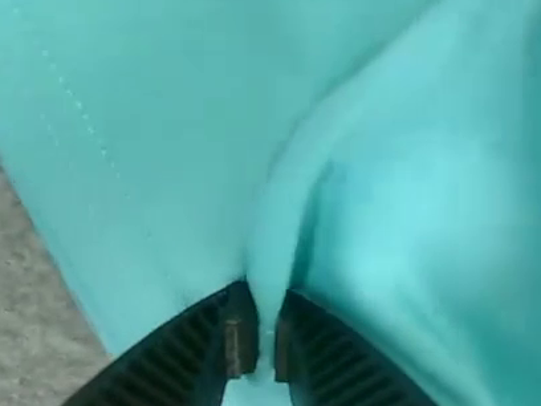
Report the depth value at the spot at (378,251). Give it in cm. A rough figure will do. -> Around 12 cm.
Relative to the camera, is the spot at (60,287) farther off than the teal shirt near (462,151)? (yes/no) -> Yes.
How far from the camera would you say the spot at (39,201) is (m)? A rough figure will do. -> Around 0.12 m.
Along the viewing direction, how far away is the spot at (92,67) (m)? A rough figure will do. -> Around 0.10 m.
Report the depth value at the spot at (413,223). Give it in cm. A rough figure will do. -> Around 11 cm.
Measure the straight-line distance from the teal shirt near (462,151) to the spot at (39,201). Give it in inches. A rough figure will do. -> Around 3 in.
